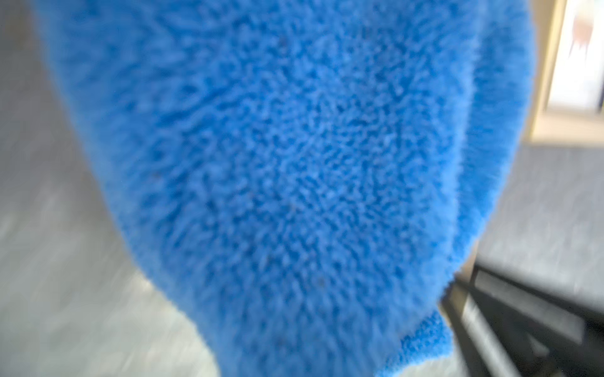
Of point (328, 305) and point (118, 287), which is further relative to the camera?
point (118, 287)

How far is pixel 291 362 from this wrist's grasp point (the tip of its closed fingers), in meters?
0.049

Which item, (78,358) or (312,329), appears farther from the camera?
(78,358)

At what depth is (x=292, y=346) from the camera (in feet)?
0.160

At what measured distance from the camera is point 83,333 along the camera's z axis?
9.0cm

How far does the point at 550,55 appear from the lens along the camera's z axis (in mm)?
120

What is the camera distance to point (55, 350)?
0.287ft

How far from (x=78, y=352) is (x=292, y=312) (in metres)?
0.109

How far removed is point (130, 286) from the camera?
0.094m

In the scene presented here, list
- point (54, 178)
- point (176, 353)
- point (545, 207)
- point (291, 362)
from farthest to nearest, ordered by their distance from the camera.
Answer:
point (545, 207)
point (176, 353)
point (54, 178)
point (291, 362)

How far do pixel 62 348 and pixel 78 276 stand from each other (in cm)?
3.0

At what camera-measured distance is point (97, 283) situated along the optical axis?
0.090 meters

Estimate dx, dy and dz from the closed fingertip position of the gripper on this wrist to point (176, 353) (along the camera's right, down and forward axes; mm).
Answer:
(-63, 28, 10)

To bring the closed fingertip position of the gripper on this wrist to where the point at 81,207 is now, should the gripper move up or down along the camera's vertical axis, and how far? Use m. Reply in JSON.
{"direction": "up", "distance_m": 0.042}

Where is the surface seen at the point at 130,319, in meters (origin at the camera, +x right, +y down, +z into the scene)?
(-0.078, 0.057, 0.096)

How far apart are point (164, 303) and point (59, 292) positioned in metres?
0.038

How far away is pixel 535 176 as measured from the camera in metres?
0.173

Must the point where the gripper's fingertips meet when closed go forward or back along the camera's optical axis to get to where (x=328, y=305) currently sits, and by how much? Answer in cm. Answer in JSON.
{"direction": "back", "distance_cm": 4.3}

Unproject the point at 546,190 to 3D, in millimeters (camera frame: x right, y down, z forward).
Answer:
(212, 4, 182)

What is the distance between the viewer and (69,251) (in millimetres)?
85

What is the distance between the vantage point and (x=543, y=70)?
12.4 cm

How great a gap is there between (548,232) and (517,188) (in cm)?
7.4

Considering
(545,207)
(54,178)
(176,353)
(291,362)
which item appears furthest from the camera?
(545,207)

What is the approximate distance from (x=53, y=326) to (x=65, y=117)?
0.261 feet

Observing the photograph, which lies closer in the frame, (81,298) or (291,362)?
(291,362)

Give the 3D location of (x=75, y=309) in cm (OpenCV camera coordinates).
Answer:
(-9.5, 4.8, 8.8)

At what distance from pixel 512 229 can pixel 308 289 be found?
21.4 centimetres
